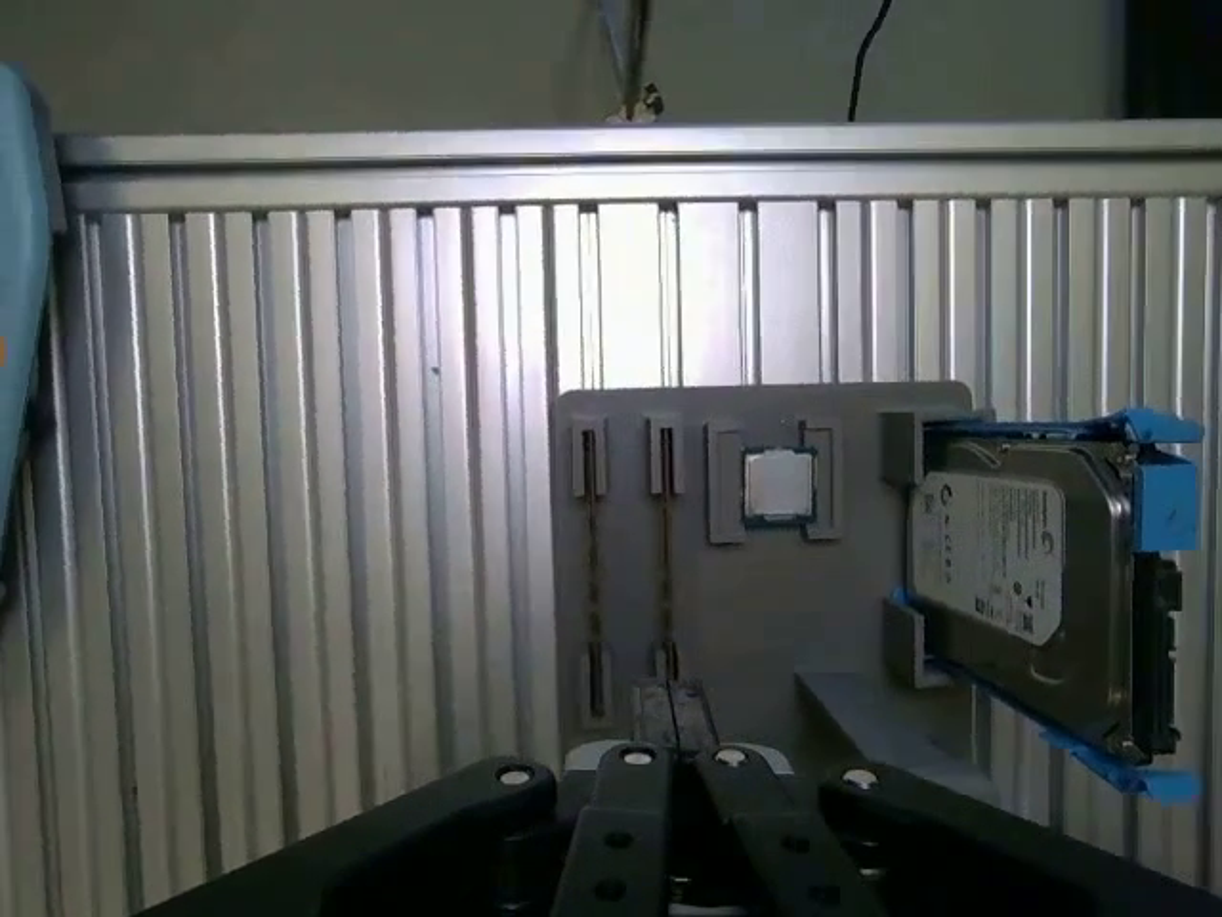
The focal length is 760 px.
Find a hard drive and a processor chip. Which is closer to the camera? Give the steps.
Hard drive: at (1032, 583), depth ≈ 27.1 cm
Processor chip: at (772, 490), depth ≈ 35.9 cm
Depths: 27.1 < 35.9
Closer to the camera: hard drive
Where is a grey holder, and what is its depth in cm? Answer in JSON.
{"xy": [850, 430], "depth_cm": 37.0}
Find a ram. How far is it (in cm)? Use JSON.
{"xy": [667, 556], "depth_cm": 36.6}
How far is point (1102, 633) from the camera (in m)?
0.236
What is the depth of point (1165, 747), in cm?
22.8
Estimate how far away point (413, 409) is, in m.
0.370
